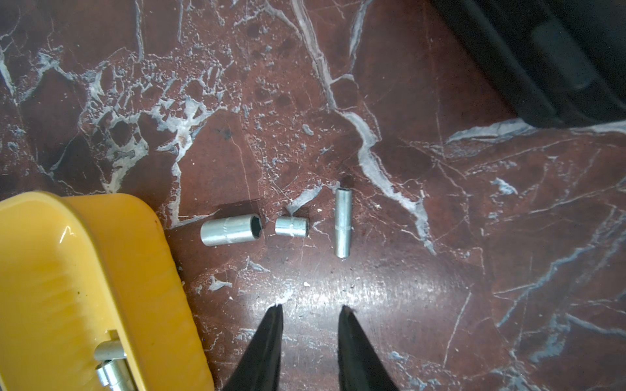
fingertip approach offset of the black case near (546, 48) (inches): 1.5
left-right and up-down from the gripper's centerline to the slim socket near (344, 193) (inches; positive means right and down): 1.0, -0.7
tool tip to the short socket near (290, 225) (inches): 3.1
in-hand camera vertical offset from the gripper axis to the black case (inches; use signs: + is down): -3.8
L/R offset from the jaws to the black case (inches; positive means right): 3.6
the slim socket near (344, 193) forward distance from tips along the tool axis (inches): 3.0
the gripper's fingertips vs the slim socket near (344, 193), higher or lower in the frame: lower
